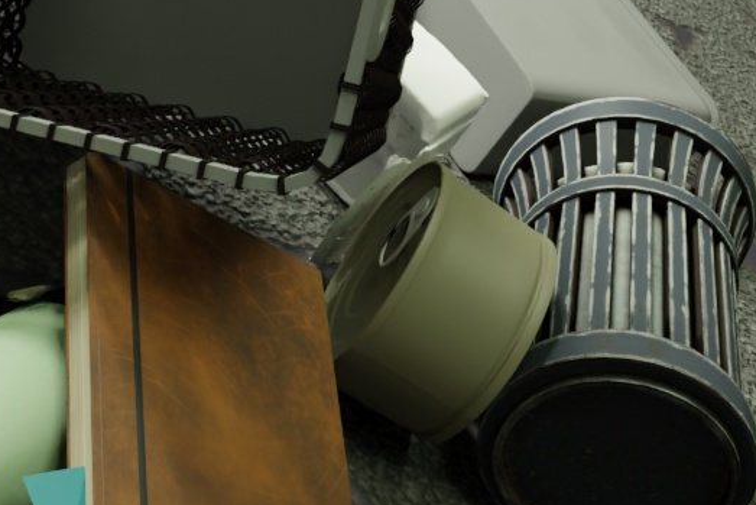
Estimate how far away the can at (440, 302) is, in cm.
68.6
